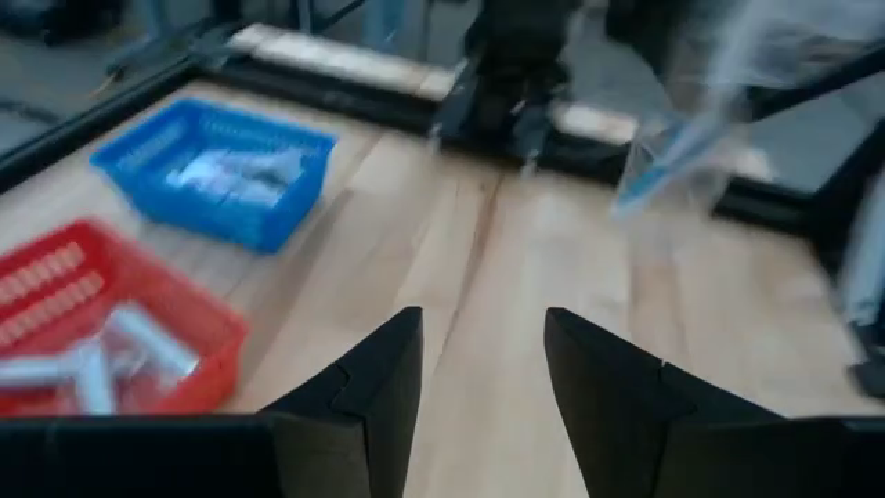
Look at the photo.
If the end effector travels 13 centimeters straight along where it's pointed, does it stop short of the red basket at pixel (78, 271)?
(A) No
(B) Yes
(B) Yes
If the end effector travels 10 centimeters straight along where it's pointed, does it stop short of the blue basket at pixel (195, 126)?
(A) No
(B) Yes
(B) Yes
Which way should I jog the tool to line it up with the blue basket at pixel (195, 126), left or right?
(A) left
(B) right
(A) left
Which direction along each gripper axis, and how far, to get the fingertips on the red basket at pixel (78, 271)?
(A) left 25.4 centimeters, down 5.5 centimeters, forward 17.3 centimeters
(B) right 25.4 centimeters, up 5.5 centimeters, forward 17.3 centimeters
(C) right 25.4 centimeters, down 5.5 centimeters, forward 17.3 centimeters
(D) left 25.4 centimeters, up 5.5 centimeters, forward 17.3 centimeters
(A) left 25.4 centimeters, down 5.5 centimeters, forward 17.3 centimeters
